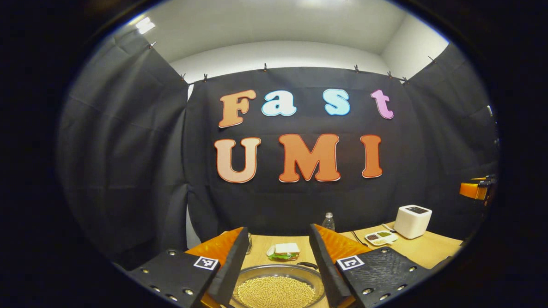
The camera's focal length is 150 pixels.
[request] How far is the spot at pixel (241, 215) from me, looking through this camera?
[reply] 83.7 cm
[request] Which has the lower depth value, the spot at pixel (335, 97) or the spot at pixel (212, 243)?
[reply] The spot at pixel (212, 243)
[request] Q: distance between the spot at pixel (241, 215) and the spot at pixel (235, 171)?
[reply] 32.3 cm
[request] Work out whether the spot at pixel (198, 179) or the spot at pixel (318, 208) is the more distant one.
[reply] The spot at pixel (198, 179)
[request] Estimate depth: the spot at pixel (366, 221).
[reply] 67.9 cm
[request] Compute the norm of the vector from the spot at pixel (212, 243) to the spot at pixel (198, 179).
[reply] 96.9 cm
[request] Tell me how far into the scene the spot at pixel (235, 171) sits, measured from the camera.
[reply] 85.8 cm
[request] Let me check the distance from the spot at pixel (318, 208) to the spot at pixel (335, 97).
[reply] 76.0 cm
